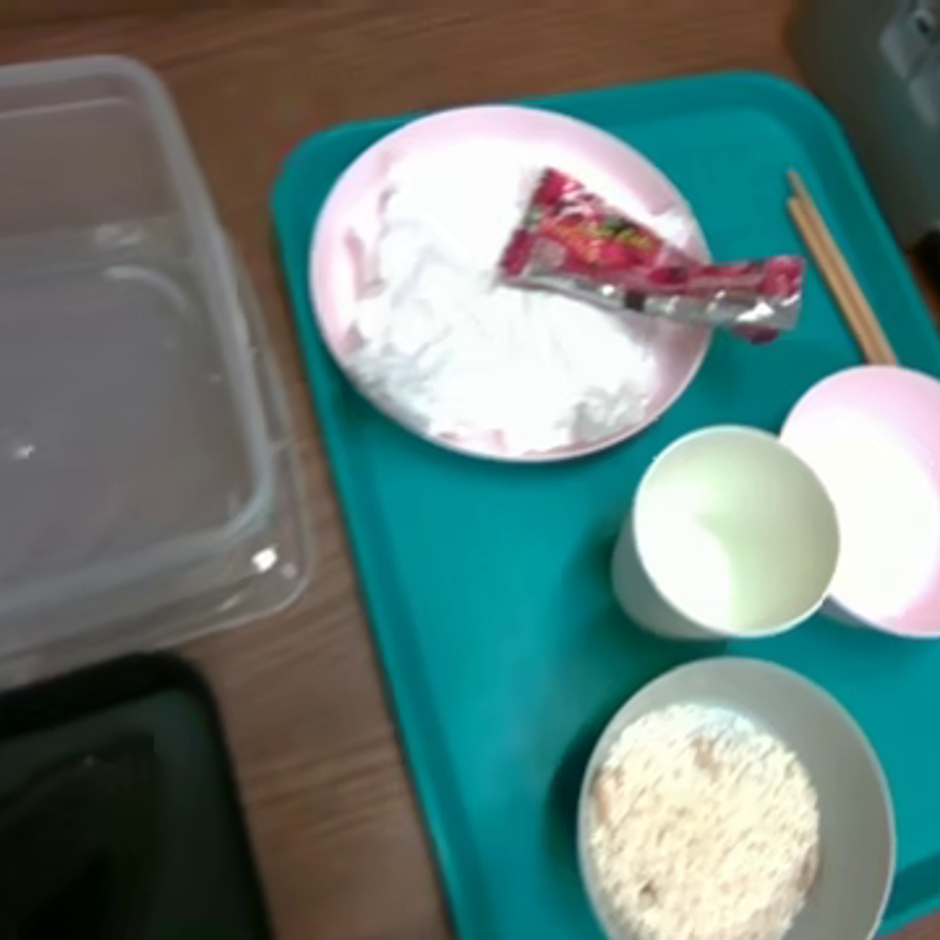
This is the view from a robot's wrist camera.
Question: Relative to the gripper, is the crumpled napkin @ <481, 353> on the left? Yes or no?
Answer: Yes

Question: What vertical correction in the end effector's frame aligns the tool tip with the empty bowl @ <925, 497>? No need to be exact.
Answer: 115 mm down

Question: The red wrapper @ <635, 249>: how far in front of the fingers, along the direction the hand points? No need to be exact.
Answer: 325 mm

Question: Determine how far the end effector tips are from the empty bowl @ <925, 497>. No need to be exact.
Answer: 349 mm

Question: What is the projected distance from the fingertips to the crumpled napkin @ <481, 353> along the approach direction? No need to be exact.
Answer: 293 mm

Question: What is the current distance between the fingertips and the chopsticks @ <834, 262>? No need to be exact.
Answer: 400 mm

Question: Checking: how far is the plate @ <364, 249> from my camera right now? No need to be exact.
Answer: 390 mm

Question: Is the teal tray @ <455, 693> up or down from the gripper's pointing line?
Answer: Down

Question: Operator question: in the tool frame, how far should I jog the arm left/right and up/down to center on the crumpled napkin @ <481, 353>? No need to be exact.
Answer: 41 mm left; 47 mm down

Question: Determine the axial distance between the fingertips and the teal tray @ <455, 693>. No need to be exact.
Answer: 200 mm

